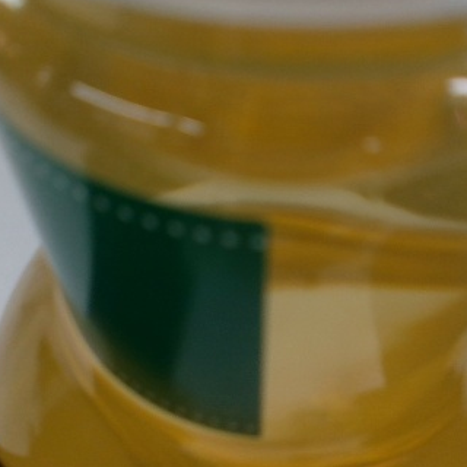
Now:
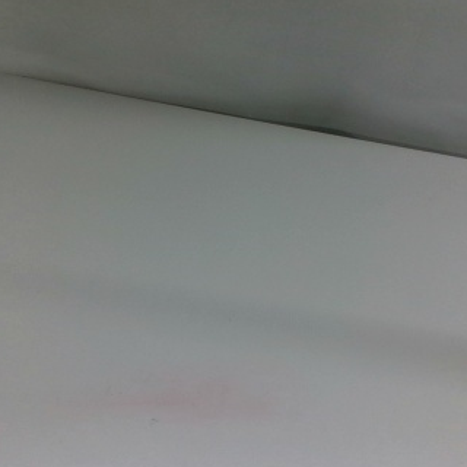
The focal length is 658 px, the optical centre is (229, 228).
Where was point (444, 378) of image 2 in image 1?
out of view
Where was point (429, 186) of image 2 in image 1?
out of view
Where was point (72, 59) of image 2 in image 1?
out of view
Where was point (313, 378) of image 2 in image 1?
out of view
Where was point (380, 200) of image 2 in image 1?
out of view
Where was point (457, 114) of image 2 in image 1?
out of view
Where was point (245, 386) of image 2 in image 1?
out of view
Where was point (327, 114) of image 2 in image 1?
out of view
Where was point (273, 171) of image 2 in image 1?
out of view
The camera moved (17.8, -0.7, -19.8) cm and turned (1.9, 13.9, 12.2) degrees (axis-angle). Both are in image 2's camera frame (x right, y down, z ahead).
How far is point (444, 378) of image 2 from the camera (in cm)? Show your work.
Same point in image 1: out of view, so can't triangulate
Depth by eye: about 40.5 cm
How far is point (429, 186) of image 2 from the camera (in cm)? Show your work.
Same point in image 1: out of view, so can't triangulate
Depth by eye: about 52.2 cm
